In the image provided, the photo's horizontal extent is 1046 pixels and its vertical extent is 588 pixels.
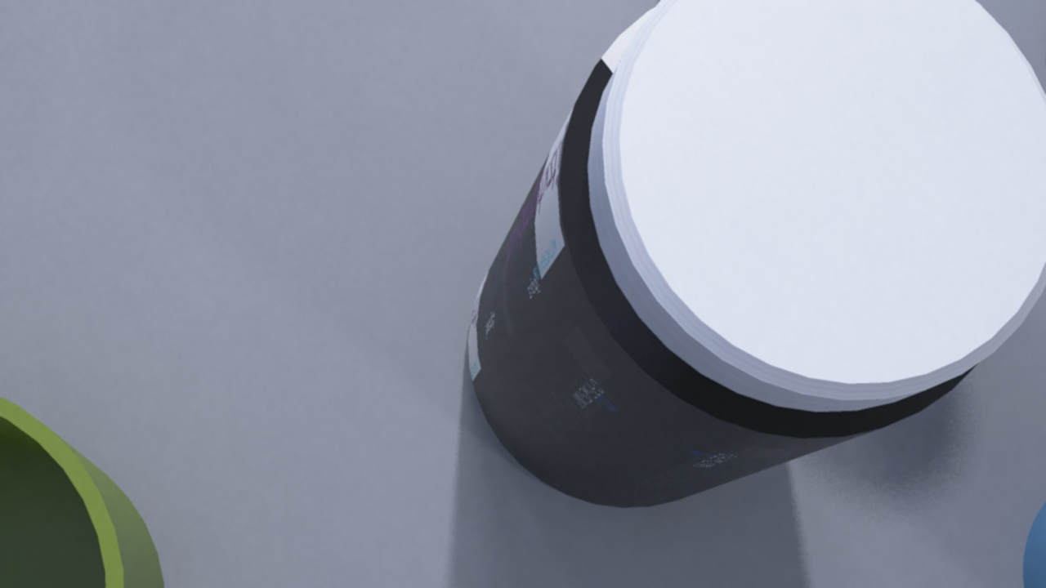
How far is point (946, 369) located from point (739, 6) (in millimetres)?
59

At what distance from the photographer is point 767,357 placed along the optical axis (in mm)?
200

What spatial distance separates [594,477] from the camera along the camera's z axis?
0.304m

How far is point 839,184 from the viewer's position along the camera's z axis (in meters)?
0.207

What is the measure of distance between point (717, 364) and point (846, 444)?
16.5 cm

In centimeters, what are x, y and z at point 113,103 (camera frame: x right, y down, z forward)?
(-9.8, -4.6, 35.1)

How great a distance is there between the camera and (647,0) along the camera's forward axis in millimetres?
377

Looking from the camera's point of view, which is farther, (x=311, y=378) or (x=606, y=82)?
(x=311, y=378)

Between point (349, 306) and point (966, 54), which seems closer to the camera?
point (966, 54)

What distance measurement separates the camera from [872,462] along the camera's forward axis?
1.176ft

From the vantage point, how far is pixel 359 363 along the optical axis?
34.6 cm

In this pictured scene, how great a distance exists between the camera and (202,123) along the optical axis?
1.158 ft

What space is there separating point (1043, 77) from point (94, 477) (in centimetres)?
26.4

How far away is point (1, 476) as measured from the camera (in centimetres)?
32.4

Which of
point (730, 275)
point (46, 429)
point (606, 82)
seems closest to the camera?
point (730, 275)

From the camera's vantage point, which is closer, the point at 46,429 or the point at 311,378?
the point at 46,429

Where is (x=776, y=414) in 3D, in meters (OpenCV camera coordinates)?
(0.037, 0.018, 0.216)

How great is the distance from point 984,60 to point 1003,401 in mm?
172

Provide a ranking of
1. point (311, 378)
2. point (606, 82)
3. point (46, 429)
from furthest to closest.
1. point (311, 378)
2. point (46, 429)
3. point (606, 82)

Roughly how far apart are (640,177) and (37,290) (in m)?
0.187

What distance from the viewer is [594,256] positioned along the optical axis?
218mm

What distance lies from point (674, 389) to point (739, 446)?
22 mm

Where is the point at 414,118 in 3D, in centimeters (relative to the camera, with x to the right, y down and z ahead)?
(-2.7, -4.3, 36.1)
